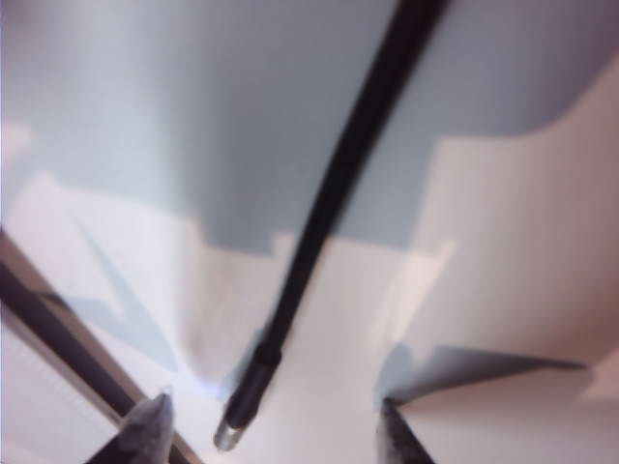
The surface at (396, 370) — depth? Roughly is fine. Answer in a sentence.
It's 9cm away.
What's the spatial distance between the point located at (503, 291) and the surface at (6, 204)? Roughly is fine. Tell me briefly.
Estimated: 8cm.
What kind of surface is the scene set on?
a plain, pale surface with shadows across it
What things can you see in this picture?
a black rod with a shiny tip, gripper fingertips, a dark strip, shadows
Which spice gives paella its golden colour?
saffron
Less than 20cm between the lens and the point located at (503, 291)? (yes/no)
Yes
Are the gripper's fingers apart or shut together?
The gripper is open, with its two fingers apart.
